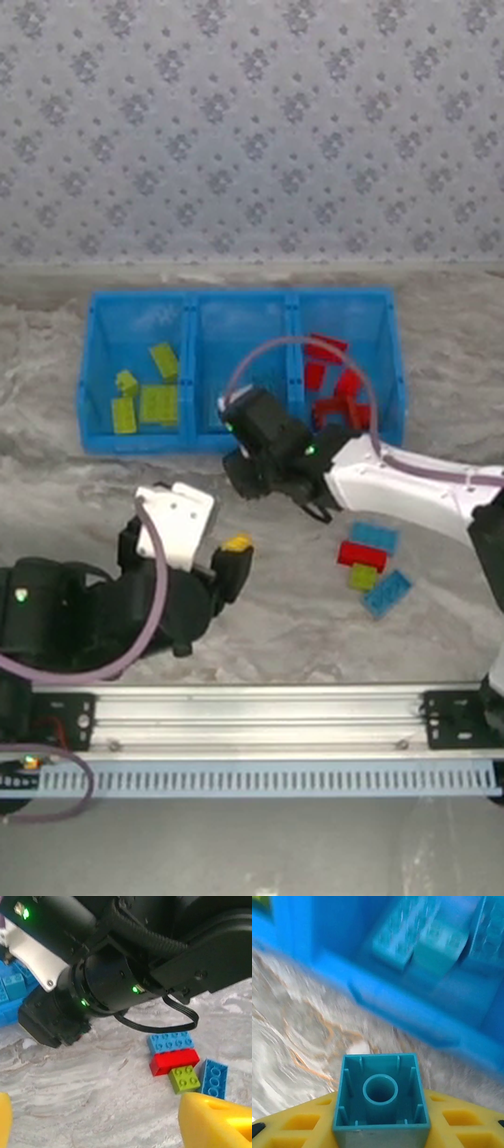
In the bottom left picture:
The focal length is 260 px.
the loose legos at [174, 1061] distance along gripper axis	23.1cm
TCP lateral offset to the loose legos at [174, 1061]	right 11.3cm
